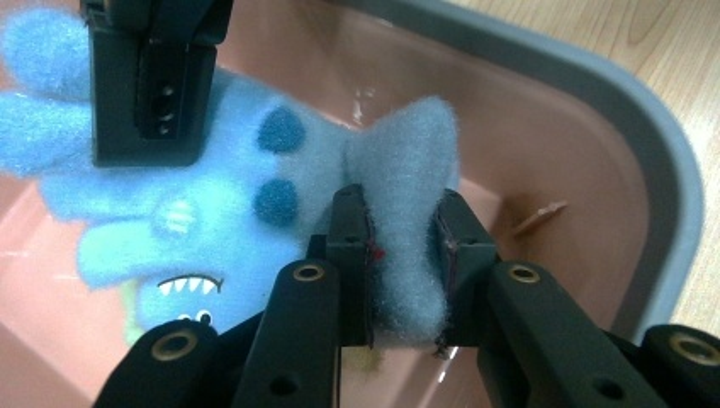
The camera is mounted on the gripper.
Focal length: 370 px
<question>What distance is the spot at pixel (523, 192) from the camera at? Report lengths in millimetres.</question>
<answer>147 millimetres</answer>
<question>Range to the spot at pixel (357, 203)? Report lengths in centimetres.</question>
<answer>9.1 centimetres</answer>
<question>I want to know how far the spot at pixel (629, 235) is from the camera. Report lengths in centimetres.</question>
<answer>8.7 centimetres</answer>
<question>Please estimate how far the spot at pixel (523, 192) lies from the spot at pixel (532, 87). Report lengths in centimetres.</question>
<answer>5.7 centimetres</answer>
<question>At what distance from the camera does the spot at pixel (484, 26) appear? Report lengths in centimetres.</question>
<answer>9.4 centimetres</answer>
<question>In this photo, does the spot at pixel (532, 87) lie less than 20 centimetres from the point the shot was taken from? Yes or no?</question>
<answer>yes</answer>
